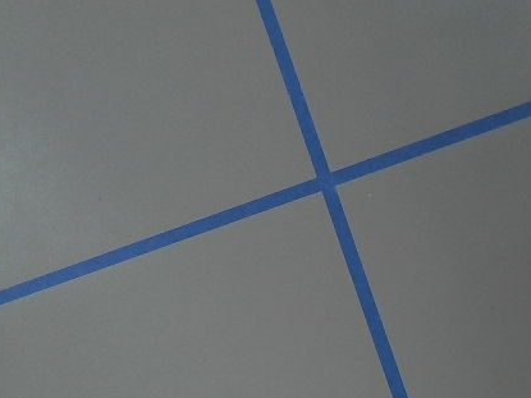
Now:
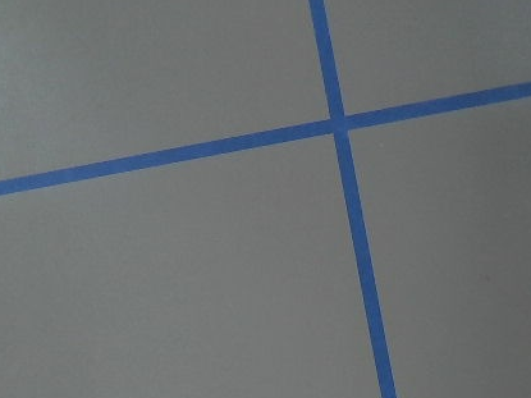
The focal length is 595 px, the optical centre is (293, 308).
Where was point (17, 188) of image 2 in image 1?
[35, 289]
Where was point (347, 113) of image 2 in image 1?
[332, 169]
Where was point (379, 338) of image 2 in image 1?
[396, 380]
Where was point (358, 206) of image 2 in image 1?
[357, 257]
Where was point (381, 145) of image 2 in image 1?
[370, 194]
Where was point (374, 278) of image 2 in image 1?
[382, 323]
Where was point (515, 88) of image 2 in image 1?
[491, 119]
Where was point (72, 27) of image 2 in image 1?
[62, 130]
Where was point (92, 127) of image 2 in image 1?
[95, 220]
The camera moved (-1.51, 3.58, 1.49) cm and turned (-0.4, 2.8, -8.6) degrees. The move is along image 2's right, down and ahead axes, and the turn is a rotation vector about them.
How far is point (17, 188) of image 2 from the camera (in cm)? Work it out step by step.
Match in image 1: (35, 289)
Lens distortion: small
Corrected for the turn = (35, 289) rotated by (0.4, -2.8, 8.6) degrees = (6, 243)
Disparity in y = 243 - 188 = 55 px
Pixels from centre = 243 - 308 = -65 px
Depth = (focal length * move down - pixels from centre * move ahead) / disparity = (595 * 3.58 - (-65) * 1.49) / 55 = (2130.1 - (-96.85)) / 55 = 2226.95 / 55 = 40.5 cm
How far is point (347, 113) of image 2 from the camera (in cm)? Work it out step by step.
Match in image 1: (332, 169)
Lens distortion: small
Corrected for the turn = (332, 169) rotated by (0.4, -2.8, 8.6) degrees = (324, 170)
Disparity in y = 170 - 113 = 57 px
Pixels from centre = 170 - 308 = -138 px
Depth = (focal length * move down - pixels from centre * move ahead) / disparity = (595 * 3.58 - (-138) * 1.49) / 57 = (2130.1 - (-205.62)) / 57 = 2335.72 / 57 = 41.0 cm
